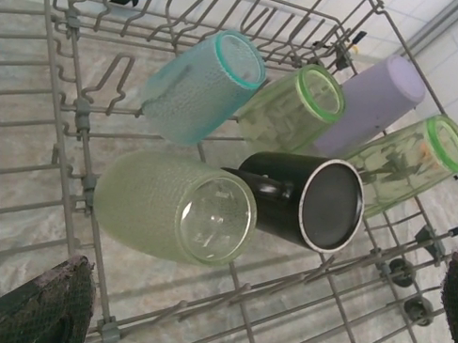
Carrying the black mug to the teal cup means a horizontal move to the left in the frame.
Toward the black mug, the teal cup must move in the image in this vertical direction: down.
